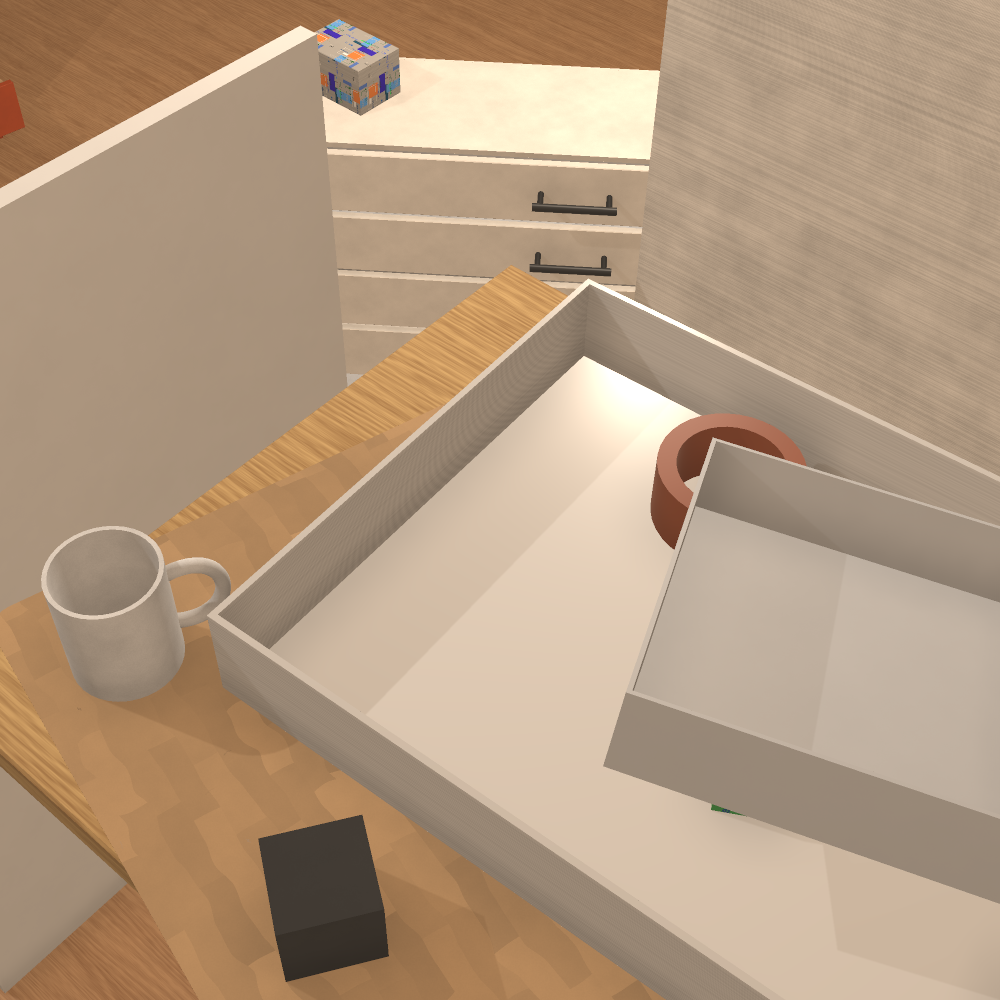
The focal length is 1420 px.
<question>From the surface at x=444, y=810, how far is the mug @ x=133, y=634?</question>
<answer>21.6 centimetres</answer>
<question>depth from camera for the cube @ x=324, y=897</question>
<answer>74.5 centimetres</answer>
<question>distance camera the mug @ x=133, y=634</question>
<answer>85.0 centimetres</answer>
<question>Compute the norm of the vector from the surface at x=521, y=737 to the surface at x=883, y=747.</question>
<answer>21.9 centimetres</answer>
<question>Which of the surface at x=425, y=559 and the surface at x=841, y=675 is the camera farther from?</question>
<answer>the surface at x=425, y=559</answer>
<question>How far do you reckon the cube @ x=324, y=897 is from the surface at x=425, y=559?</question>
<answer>28.4 centimetres</answer>
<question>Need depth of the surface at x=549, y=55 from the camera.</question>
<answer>290.6 centimetres</answer>
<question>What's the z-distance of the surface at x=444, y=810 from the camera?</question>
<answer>80.1 centimetres</answer>
